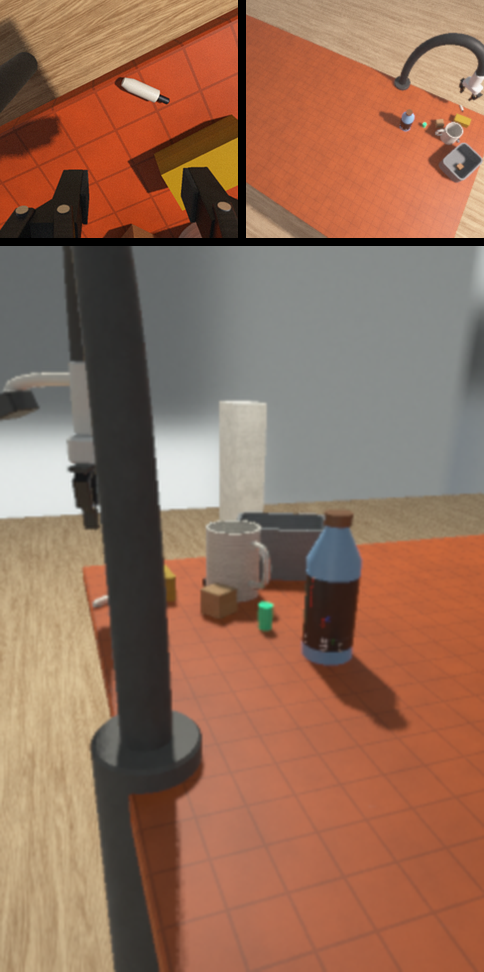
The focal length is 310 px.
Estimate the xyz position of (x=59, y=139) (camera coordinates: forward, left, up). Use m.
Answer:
(0.265, 0.052, -0.018)

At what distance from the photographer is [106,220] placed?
0.984 ft

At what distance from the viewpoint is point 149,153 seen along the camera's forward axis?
0.276 meters

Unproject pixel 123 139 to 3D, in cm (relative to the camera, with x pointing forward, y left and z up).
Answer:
(26.9, -0.4, -1.7)

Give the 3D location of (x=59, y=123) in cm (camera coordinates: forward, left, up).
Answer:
(26.0, 5.1, -0.4)

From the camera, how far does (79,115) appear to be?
258 mm

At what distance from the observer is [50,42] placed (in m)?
1.080

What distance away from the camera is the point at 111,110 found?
0.259 metres

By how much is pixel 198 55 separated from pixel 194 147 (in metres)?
0.073

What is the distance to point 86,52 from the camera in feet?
3.614

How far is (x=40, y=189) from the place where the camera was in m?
0.283

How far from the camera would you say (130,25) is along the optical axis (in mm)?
1077

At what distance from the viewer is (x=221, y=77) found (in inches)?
9.99
